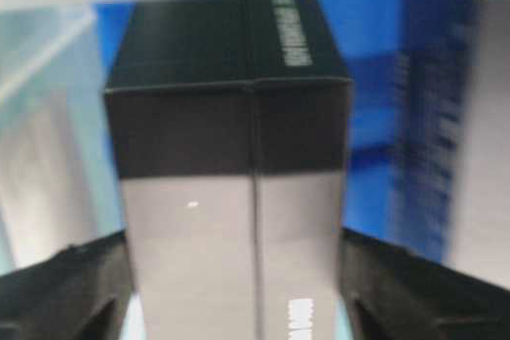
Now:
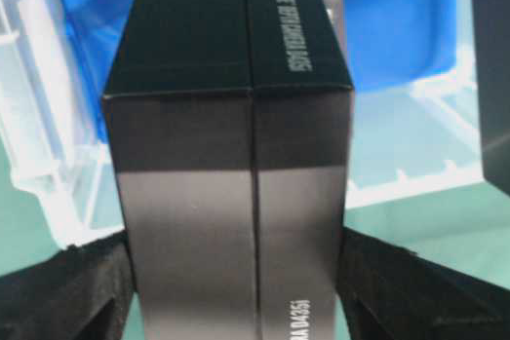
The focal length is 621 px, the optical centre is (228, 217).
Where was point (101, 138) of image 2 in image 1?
hidden
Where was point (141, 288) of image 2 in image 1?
moved
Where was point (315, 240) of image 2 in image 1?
moved
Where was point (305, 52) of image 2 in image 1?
moved
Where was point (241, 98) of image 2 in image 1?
moved
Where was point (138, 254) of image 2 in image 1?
moved
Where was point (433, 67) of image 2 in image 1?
out of view
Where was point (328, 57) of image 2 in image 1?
moved
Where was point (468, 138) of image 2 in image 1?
out of view
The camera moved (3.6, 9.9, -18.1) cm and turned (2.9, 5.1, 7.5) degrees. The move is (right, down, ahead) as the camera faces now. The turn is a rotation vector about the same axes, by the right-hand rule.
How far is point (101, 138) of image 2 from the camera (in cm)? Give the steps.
Same point in image 1: hidden, so can't triangulate
Estimated depth ≈ 46.5 cm
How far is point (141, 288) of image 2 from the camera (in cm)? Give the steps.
Same point in image 1: it moved, so can't triangulate
Estimated depth ≈ 15.6 cm
